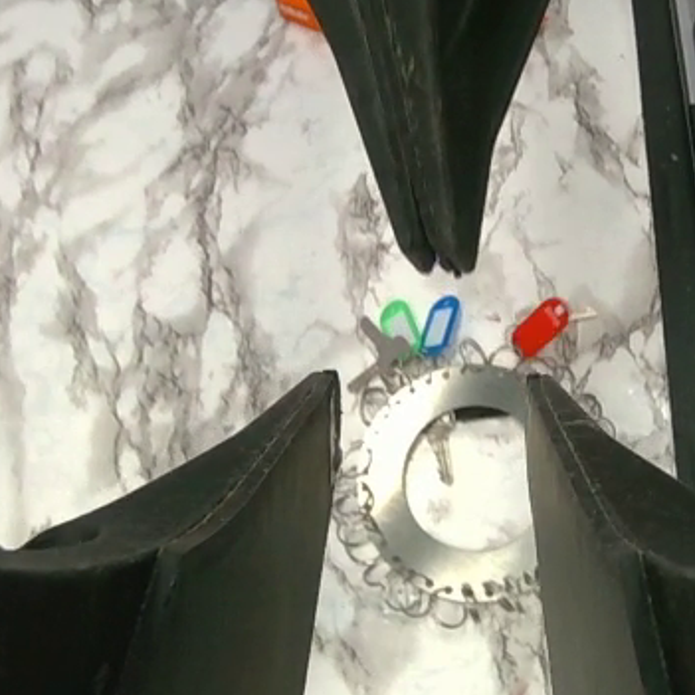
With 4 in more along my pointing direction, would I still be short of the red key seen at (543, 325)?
Yes.
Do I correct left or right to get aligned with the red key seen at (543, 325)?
Right, no doubt.
